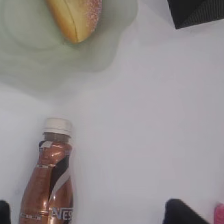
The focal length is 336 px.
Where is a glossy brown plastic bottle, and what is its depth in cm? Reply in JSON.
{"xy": [47, 209], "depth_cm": 34.8}
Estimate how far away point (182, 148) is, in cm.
42.6
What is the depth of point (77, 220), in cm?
40.5
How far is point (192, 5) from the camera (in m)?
0.389
